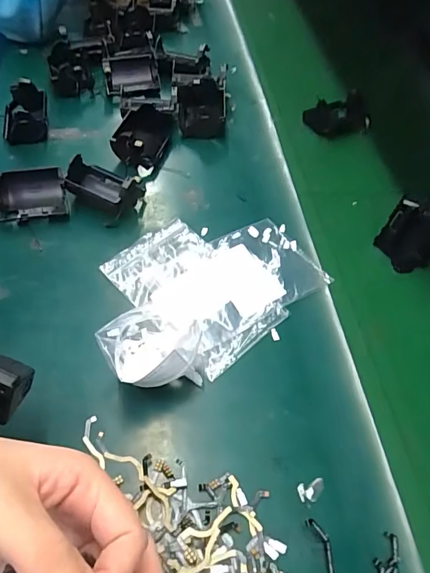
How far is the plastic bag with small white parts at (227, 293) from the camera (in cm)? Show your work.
Opposite edges: (106, 278), (329, 278)
Actual span ~ 19.4 cm
Span in the image = 329 - 106 = 223 px
Focal length ~ 420 px
Distance = focal length * actual span / span in the image = 420 * 19.4 / 223 = 36.5 cm
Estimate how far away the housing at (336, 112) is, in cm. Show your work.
Opposite edges: (303, 123), (366, 107)
Actual span ~ 8.3 cm
Span in the image = sqrt((366 - 303)**2 + (123 - 107)**2) = 65 px
Distance = focal length * actual span / span in the image = 420 * 8.3 / 65 = 53.6 cm
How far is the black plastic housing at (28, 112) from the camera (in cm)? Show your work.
Opposite edges: (25, 78), (25, 145)
Actual span ~ 7.9 cm
Span in the image = 145 - 78 = 67 px
Distance = focal length * actual span / span in the image = 420 * 7.9 / 67 = 49.5 cm
